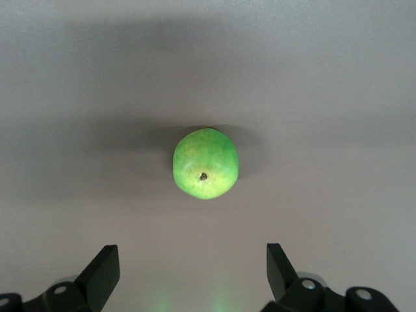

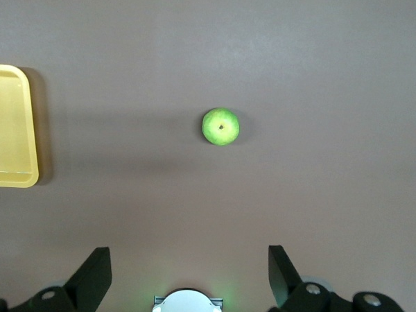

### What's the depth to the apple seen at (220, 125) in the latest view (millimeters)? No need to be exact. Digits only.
532

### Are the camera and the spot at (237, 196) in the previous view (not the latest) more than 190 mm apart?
Yes.

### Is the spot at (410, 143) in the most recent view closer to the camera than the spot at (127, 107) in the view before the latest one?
No.

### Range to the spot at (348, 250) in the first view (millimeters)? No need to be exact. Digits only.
421

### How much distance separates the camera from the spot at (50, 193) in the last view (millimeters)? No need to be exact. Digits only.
638

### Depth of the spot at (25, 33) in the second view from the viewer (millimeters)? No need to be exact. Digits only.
539

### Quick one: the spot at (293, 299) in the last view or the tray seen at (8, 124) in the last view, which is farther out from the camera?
tray seen at (8, 124) in the last view

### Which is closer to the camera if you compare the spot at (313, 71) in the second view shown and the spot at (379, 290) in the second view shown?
spot at (313, 71) in the second view shown

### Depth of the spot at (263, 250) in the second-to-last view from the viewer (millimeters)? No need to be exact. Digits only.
427

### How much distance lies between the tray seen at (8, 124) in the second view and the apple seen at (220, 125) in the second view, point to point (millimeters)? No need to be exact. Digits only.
473

